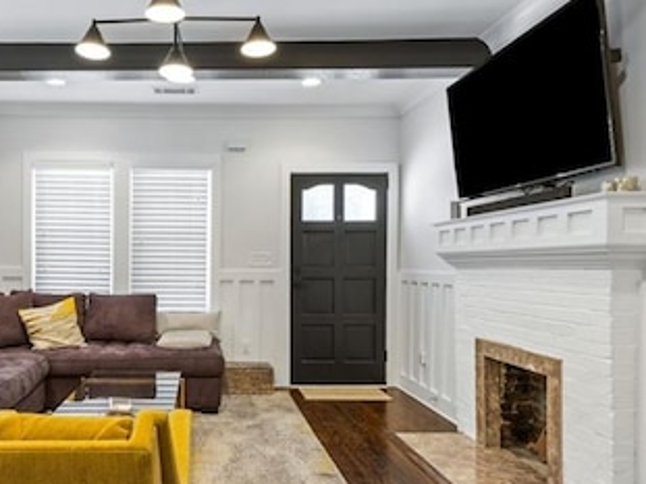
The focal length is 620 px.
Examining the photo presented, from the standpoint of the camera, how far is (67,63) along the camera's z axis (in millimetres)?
4121

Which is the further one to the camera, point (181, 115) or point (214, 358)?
point (181, 115)

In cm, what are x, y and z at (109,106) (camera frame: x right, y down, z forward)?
(-208, -131, 580)

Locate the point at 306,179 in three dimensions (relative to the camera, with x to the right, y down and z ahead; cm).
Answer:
(-20, -60, 622)

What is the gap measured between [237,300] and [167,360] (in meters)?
1.42

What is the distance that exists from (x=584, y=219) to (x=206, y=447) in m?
2.48

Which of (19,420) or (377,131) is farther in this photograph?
(377,131)

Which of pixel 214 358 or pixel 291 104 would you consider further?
pixel 291 104

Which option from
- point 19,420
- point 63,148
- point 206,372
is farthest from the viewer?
point 63,148

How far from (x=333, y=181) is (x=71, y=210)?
2.58 m

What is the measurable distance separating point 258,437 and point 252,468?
640 millimetres

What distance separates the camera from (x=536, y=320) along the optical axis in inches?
144

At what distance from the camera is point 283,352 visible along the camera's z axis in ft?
19.8

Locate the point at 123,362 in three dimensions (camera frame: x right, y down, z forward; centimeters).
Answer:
(-153, 92, 452)

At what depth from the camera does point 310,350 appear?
615 cm

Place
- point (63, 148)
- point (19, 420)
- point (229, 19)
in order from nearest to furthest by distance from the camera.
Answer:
point (19, 420)
point (229, 19)
point (63, 148)

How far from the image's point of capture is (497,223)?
3930 millimetres

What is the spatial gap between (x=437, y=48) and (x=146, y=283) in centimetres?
327

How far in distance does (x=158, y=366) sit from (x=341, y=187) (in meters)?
2.64

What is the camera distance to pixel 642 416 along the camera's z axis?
3.06 meters

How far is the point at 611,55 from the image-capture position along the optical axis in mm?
3264

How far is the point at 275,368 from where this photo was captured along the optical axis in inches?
236

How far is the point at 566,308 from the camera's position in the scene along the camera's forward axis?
3402 mm
